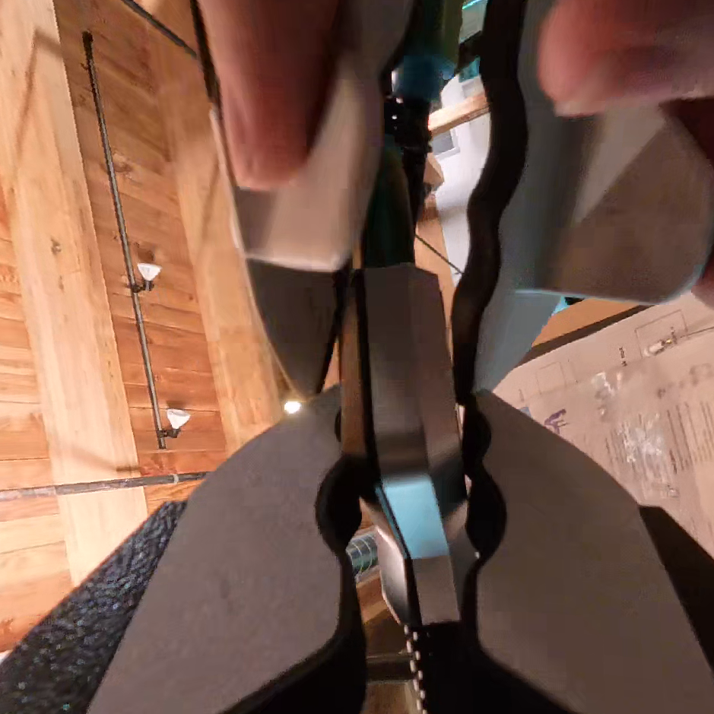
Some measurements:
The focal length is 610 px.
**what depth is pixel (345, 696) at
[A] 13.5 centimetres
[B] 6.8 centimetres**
B

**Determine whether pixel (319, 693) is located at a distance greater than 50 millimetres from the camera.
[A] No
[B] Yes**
B

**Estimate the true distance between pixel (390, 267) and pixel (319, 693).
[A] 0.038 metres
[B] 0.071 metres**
B

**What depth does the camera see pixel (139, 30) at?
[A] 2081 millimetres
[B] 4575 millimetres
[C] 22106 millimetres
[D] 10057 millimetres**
B

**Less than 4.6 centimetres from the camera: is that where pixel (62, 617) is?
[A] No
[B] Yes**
A

